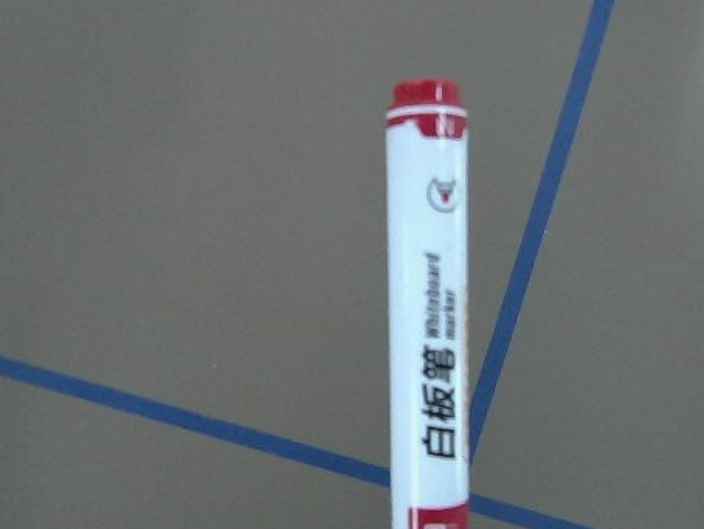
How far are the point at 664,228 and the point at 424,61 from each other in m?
0.152

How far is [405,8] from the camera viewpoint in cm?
36.7

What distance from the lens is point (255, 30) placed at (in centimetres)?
36.9

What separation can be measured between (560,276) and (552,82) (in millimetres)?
100

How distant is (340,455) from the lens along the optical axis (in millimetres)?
377

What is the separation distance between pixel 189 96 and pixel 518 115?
0.168m

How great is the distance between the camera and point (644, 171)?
0.369 m

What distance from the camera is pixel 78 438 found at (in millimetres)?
379

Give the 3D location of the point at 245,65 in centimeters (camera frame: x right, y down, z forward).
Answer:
(-5.4, -10.1, 37.0)

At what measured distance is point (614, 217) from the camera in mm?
370

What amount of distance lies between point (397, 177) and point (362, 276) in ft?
0.797

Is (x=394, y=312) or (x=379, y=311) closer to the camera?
(x=394, y=312)

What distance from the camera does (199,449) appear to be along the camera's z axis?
0.378 metres

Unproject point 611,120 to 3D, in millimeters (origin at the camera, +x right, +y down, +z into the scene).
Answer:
(134, -74, 368)

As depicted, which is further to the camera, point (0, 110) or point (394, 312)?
point (0, 110)

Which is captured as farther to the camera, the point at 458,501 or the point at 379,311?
the point at 379,311

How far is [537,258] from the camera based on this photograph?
37.1 cm

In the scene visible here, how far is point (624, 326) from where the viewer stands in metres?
0.372

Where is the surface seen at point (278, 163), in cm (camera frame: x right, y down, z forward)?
(-3.8, -5.2, 37.2)

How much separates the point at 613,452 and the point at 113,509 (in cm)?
26.5

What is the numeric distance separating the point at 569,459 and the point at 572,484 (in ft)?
0.044
